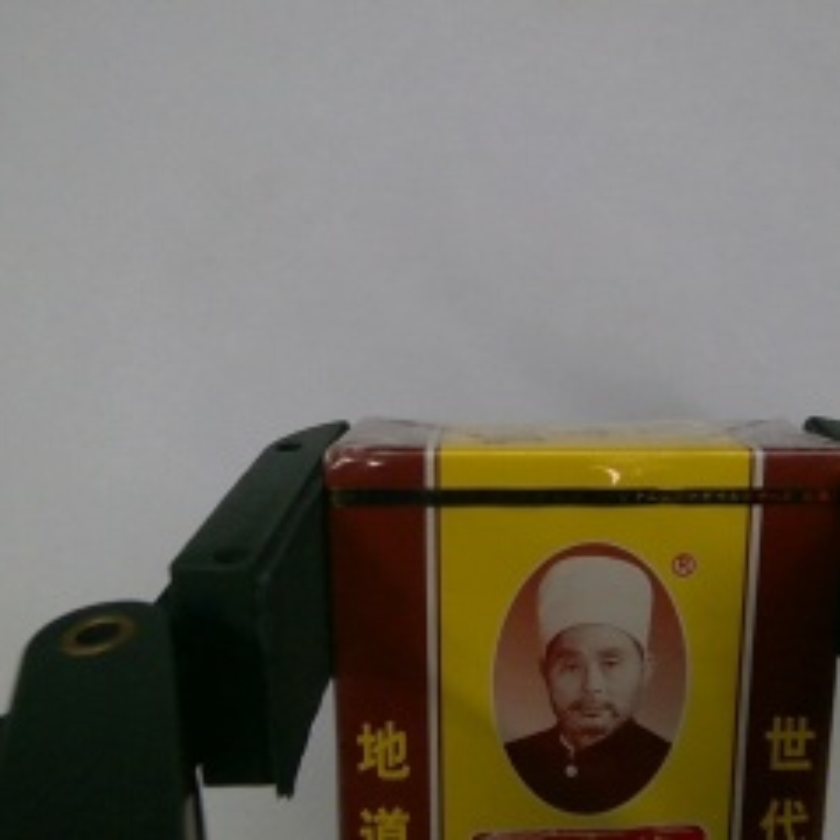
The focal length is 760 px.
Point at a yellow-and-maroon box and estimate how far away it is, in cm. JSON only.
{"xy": [586, 572], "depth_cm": 8.0}
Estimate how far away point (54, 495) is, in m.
0.168
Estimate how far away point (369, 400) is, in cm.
17.7
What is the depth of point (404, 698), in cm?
8.0
